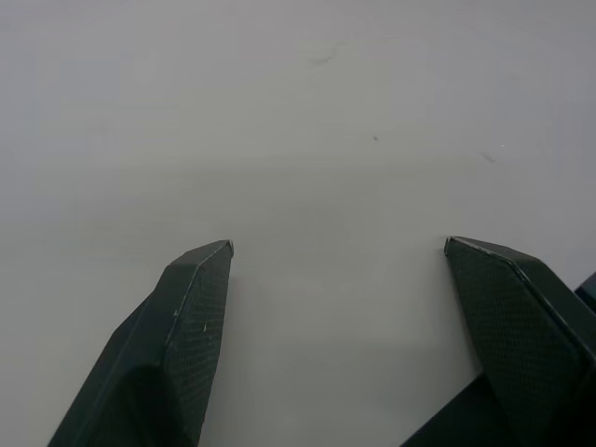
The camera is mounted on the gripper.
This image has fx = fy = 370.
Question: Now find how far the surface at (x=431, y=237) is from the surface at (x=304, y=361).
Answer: Approximately 5 cm.

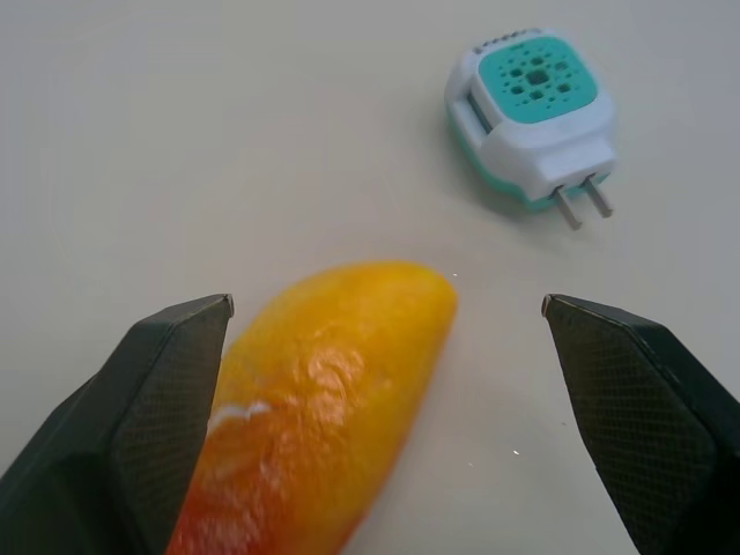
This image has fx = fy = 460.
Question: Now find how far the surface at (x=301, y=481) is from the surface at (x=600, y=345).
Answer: Approximately 7 cm.

